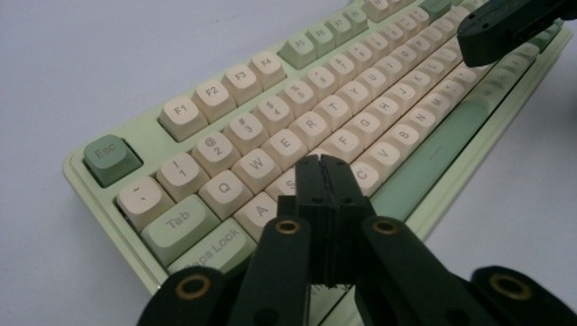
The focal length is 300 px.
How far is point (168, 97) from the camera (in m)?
0.202
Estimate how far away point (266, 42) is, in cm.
24.4
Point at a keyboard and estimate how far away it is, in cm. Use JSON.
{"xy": [361, 93], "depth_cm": 17.3}
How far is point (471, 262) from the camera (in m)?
0.151
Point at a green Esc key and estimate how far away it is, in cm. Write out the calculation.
Position in the image: (110, 159)
Edges: (90, 171), (127, 146)
Apparent span = sqrt((127 - 90)^2 + (171 - 146)^2) = 45 px
True span ≈ 1.9 cm
Depth = focal length * true span / apparent span = 300 * 1.9 / 45 = 12.7 cm
